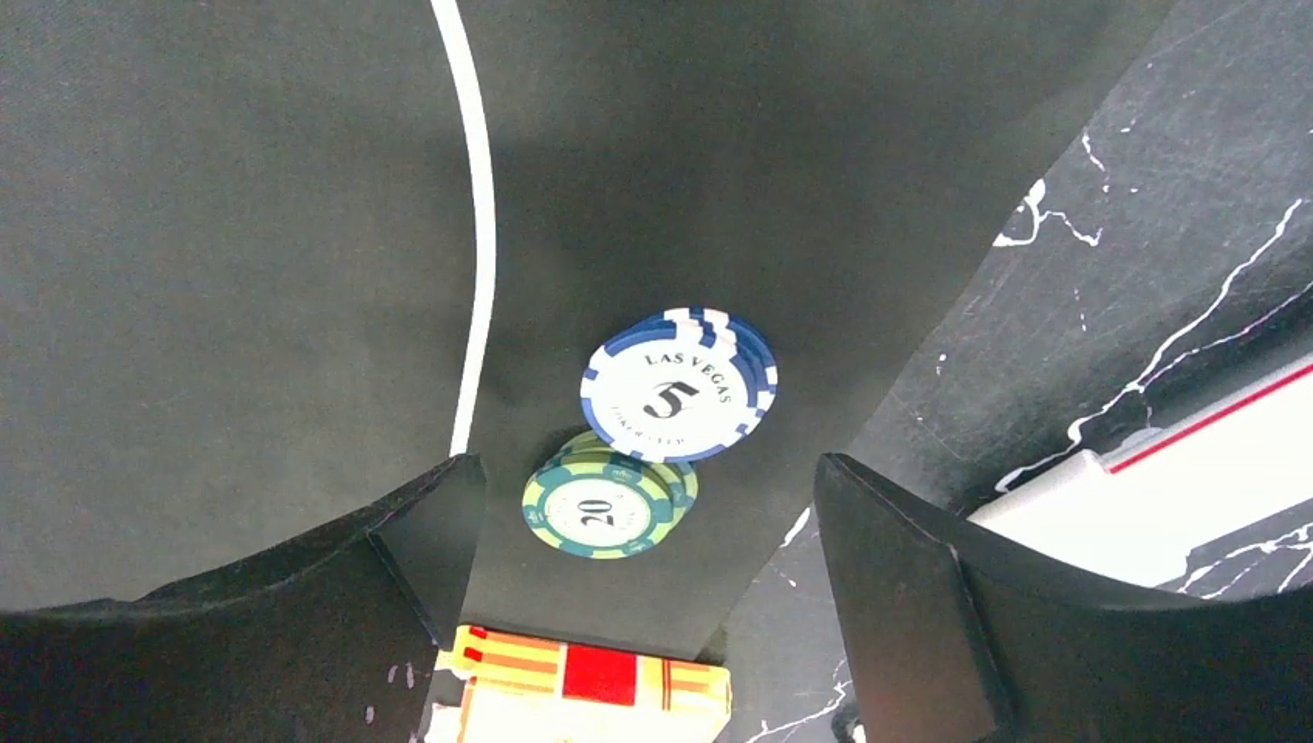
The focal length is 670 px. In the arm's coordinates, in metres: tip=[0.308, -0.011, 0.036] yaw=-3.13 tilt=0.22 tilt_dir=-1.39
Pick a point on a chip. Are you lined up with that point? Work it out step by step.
Chip: pixel (599, 503)
Where the gripper would land: (650, 429)
Gap right in the picture ≈ -0.013 m
Gap up in the picture ≈ -0.027 m
Picture right, in the arm's axes = (cos(yaw), sin(yaw)) = (cos(-3.13), sin(-3.13)) = (-1.000, -0.012)
Picture up, in the arm's axes = (-sin(yaw), cos(yaw)) = (0.012, -1.000)
Move = gap right · picture right + gap up · picture up = -0.013 · (-1.000, -0.012) + (-0.027) · (0.012, -1.000) = (0.013, 0.027) m
New position = tip + move = (0.308, -0.011) + (0.013, 0.027) = (0.321, 0.016) m
Length of the move = √(0.013² + 0.027²) = 0.030 m
Lined up (within 0.02 m)? 0.030 ≥ 0.02, so no
